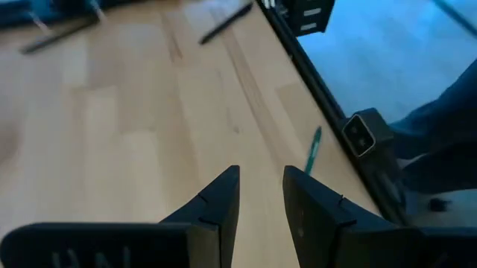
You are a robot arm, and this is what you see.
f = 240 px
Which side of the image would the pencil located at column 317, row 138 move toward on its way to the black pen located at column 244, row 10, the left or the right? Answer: left
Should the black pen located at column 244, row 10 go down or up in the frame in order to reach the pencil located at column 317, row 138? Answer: down
